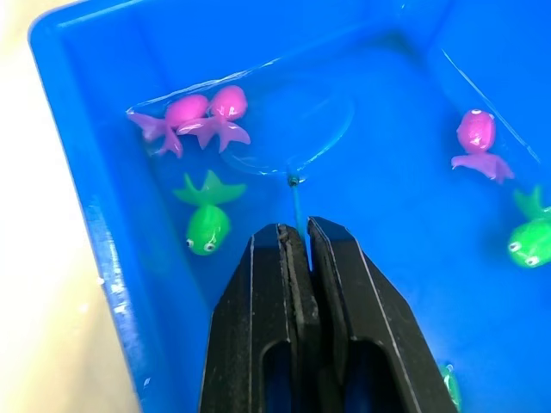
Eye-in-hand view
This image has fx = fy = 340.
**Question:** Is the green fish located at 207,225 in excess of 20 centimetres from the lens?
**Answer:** no

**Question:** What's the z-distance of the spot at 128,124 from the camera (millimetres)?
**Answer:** around 184 millimetres

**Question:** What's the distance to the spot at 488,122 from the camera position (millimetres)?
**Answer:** around 173 millimetres

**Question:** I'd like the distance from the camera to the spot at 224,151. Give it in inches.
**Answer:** around 7.2 inches

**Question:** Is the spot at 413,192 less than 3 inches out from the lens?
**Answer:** no

